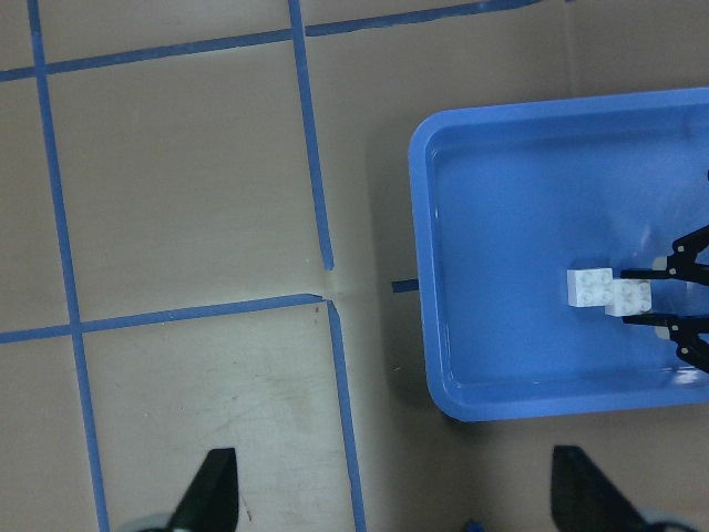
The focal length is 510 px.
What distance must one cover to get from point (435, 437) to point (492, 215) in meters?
0.209

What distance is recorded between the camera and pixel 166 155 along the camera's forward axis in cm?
46.8

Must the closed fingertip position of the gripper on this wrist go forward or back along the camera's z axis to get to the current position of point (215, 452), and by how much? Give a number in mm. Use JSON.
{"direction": "back", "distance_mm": 20}

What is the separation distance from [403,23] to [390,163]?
12.6 centimetres

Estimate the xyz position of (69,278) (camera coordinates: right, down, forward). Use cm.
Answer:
(-26.9, 1.3, 47.4)

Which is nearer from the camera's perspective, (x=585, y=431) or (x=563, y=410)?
(x=563, y=410)

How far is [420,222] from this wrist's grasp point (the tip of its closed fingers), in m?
0.293

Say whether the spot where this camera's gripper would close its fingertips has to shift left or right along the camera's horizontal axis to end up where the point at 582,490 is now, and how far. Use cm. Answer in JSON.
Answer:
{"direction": "right", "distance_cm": 4.3}

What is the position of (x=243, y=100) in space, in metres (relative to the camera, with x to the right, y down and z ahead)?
(-0.105, -0.150, 0.465)

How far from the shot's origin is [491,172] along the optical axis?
18.16 inches

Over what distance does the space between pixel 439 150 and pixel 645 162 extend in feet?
0.606

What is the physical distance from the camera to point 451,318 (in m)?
0.466

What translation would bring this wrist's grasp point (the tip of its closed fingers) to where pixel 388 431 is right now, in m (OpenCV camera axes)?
(0.015, 0.095, 0.312)

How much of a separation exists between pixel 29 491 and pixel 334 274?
1.162ft

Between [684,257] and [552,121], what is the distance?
0.154 metres

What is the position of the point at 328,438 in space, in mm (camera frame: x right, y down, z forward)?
(-28, 160, 473)

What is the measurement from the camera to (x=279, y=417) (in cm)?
47.3

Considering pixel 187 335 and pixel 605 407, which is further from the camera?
pixel 187 335

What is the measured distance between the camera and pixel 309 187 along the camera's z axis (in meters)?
0.466

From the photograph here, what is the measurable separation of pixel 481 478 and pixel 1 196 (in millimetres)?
514

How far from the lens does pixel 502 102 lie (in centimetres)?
46.0

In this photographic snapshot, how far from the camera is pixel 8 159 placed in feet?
1.546

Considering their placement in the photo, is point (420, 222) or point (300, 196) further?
point (300, 196)

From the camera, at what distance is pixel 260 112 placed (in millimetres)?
465

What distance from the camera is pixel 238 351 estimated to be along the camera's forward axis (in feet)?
1.550
